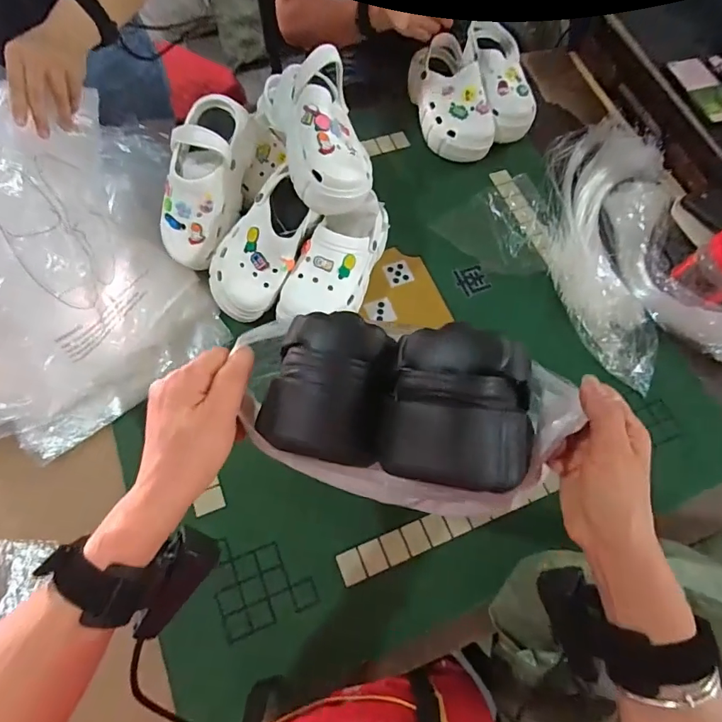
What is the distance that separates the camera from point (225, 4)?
1978mm

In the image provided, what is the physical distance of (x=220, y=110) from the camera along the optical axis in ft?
2.181

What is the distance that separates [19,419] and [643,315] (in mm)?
962

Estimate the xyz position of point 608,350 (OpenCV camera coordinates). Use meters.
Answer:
(0.403, -0.018, 0.746)

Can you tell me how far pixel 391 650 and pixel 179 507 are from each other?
0.410 meters

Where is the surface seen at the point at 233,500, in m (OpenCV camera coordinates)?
(-0.170, 0.185, 0.612)

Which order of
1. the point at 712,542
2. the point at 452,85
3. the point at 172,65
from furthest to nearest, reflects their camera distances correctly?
the point at 172,65
the point at 452,85
the point at 712,542

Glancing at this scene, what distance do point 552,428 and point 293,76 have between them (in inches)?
22.91

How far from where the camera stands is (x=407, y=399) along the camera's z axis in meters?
0.285

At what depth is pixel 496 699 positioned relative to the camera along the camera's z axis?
768 millimetres

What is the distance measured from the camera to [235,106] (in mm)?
657

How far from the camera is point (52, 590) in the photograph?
0.261 meters

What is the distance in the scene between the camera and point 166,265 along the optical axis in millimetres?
719

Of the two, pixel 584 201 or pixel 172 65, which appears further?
pixel 172 65

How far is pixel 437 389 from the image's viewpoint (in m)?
0.284

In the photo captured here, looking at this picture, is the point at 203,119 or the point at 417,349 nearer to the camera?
the point at 417,349

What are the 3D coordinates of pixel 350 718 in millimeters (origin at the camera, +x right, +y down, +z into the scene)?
(-9, 304, 392)

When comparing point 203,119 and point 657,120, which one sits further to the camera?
point 657,120

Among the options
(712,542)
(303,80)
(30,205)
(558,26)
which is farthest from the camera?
(558,26)

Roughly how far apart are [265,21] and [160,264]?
77.9 cm

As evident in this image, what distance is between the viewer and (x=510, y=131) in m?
0.882

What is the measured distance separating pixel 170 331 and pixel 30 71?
13.44 inches

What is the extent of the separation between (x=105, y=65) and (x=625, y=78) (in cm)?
100.8
